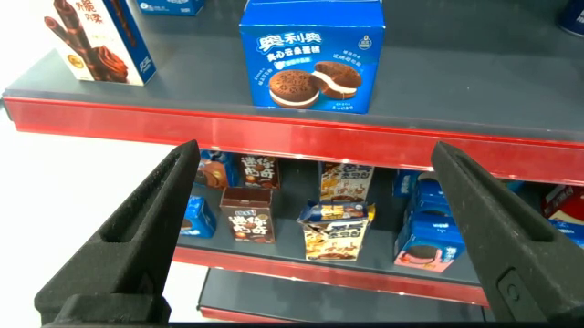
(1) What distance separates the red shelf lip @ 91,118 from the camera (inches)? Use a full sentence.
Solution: The range from the camera to the red shelf lip @ 91,118 is 12.1 in.
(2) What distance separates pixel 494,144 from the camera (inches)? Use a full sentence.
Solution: The range from the camera to pixel 494,144 is 9.1 in.
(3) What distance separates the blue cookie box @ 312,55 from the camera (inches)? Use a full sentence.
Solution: The range from the camera to the blue cookie box @ 312,55 is 9.0 in.
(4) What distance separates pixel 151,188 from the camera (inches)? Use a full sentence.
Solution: The range from the camera to pixel 151,188 is 3.8 in.
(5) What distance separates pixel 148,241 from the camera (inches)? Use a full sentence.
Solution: The range from the camera to pixel 148,241 is 3.2 in.
